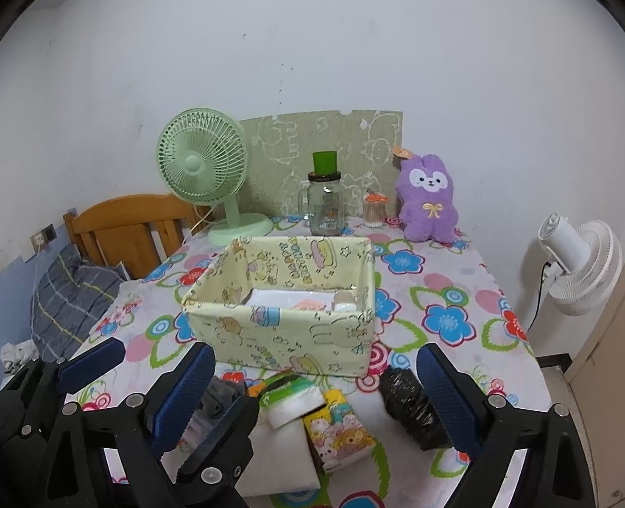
what's the gap in depth from pixel (231, 391) to pixel (135, 246)
Measure in m. Reply in plain English.
Subtracting the depth of pixel (231, 391) from that of pixel (135, 246) gives 0.662 metres.
i need the depth for pixel (155, 231)
Measure in m. Reply in plain English.
Relative to the camera, pixel (155, 231) sits at a depth of 0.839 metres.
Depth estimate for pixel (335, 487), please. Measure in m. Reply in plain English.
From the lens, pixel (335, 487) is about 0.155 metres away.
please estimate depth for pixel (310, 394)
Measure in m. Reply in plain English.
The camera is separated from pixel (310, 394) by 0.195 metres.
What's the range from the camera to pixel (232, 370) in m? Reply in plain English.
The range from the camera to pixel (232, 370) is 0.281 metres.
